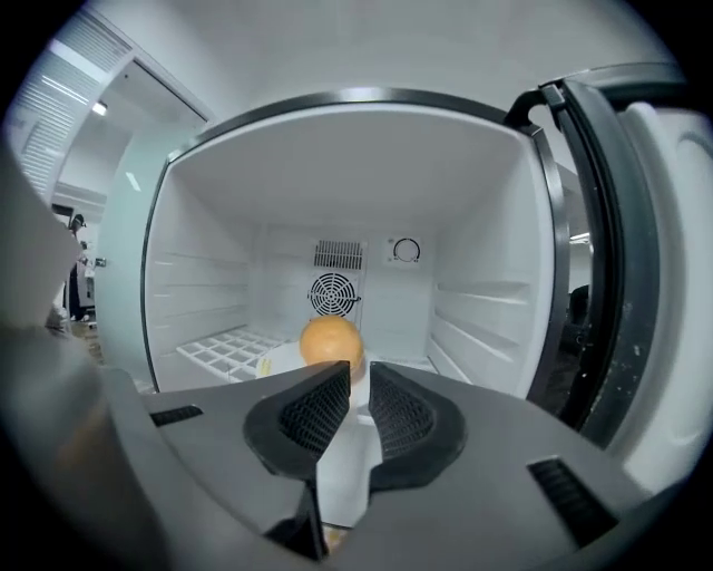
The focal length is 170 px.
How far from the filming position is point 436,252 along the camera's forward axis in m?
0.263

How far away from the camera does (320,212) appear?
0.256m

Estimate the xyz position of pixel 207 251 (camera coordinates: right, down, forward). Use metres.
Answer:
(-0.231, -0.048, 0.207)

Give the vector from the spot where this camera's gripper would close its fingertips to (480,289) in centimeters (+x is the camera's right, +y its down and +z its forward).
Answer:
(12.0, -4.7, 2.8)

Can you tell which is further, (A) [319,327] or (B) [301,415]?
(A) [319,327]

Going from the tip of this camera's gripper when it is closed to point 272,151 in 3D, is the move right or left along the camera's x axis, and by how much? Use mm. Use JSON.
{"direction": "left", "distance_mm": 72}

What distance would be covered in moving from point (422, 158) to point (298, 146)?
10.7 centimetres

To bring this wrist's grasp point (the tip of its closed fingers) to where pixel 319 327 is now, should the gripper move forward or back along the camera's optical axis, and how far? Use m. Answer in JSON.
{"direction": "forward", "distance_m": 0.061}

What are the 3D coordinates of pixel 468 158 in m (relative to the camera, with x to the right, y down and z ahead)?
(0.087, -0.098, 0.101)

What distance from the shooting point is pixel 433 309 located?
0.257m

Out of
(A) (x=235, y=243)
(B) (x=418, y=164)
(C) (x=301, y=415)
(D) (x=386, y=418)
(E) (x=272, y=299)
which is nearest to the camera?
(C) (x=301, y=415)

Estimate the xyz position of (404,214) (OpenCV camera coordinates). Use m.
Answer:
(0.066, -0.095, 0.222)

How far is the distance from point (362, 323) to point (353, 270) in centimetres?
9.5

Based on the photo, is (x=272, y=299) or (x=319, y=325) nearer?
(x=319, y=325)

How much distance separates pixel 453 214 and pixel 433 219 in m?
0.032

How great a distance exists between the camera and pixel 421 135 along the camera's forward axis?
0.094 meters

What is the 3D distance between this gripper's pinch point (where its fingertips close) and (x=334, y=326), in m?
0.065

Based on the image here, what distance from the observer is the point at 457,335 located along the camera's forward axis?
0.554ft

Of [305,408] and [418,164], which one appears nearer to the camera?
[305,408]

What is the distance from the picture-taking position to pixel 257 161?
0.135 meters

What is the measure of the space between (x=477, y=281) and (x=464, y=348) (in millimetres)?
69

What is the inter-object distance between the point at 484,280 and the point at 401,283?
5.99 inches

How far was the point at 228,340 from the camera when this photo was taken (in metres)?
0.226

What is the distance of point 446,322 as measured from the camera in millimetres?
203

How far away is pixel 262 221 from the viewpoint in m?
0.303

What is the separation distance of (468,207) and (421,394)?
0.615 ft

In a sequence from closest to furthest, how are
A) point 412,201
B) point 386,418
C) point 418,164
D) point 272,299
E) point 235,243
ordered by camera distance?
1. point 386,418
2. point 418,164
3. point 412,201
4. point 235,243
5. point 272,299
